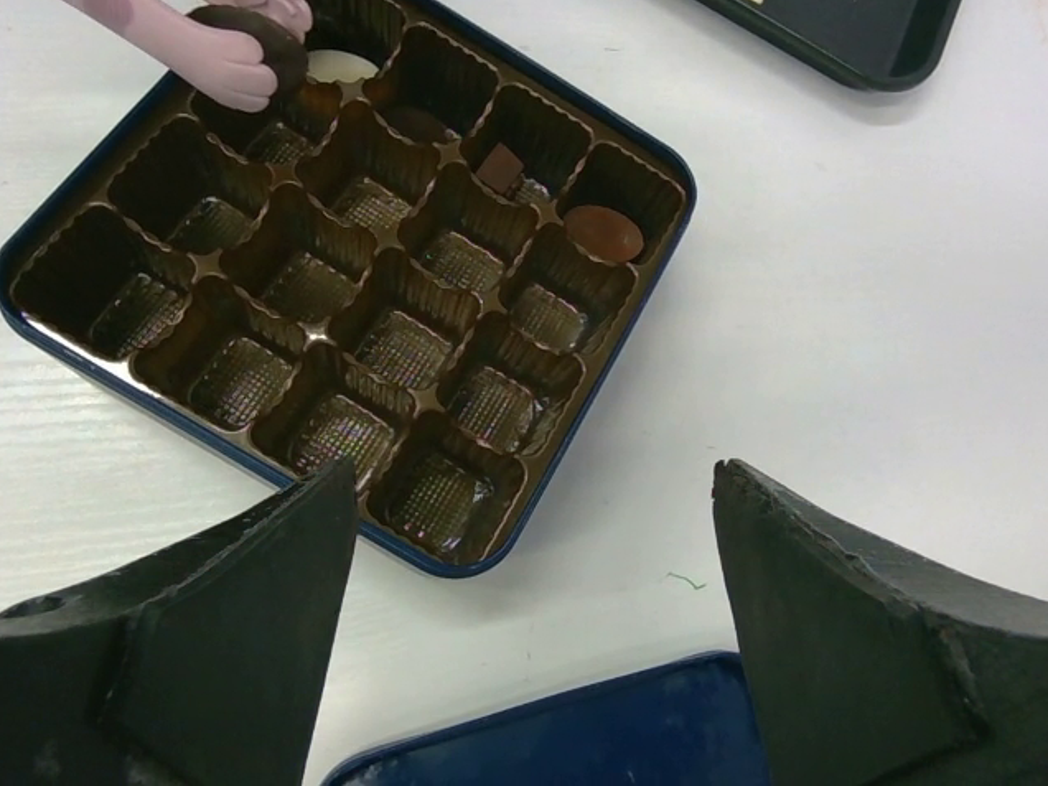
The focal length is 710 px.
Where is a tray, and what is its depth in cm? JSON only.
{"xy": [274, 267], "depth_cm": 27.8}
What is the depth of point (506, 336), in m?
0.269
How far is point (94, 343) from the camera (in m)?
0.264
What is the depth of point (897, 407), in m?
0.339
